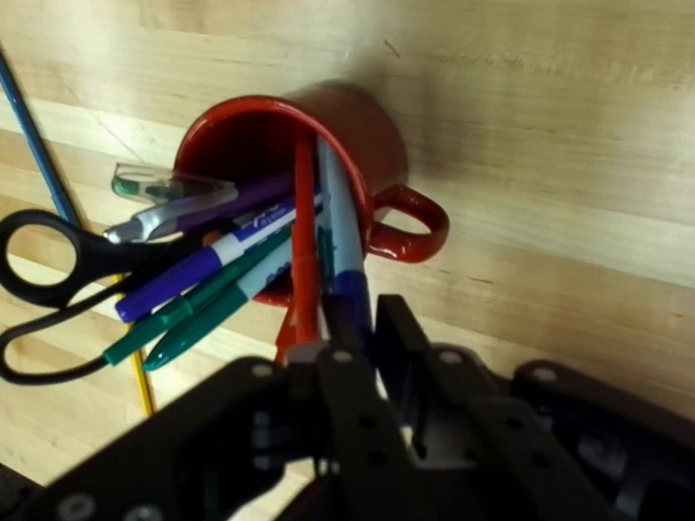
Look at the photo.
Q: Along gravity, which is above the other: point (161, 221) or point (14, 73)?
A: Point (161, 221).
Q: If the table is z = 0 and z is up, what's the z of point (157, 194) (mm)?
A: 103mm.
